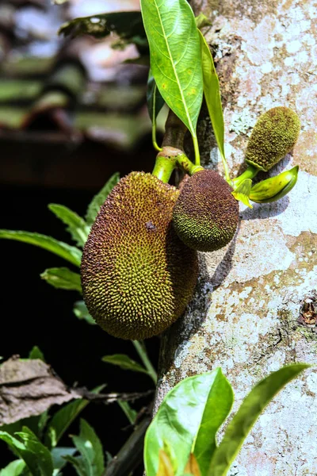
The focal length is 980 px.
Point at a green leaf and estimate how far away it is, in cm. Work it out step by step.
Position in the image: (212, 95)
Endpoints: (198, 30), (223, 157)
Apparent span = sqrt((223 - 198)^2 + (157 - 30)^2) = 129 px
True span ≈ 14.8 cm
Depth = focal length * true span / apparent span = 980 * 14.8 / 129 = 112.4 cm
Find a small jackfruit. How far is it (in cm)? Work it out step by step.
Position in the image: (136, 261)
Endpoints: (135, 339), (139, 172)
Apparent span = sqrt((139 - 135)^2 + (339 - 172)^2) = 167 px
True span ≈ 18.6 cm
Depth = focal length * true span / apparent span = 980 * 18.6 / 167 = 109.1 cm
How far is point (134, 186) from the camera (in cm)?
113.1
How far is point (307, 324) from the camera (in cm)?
104.8
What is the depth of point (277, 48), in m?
1.163
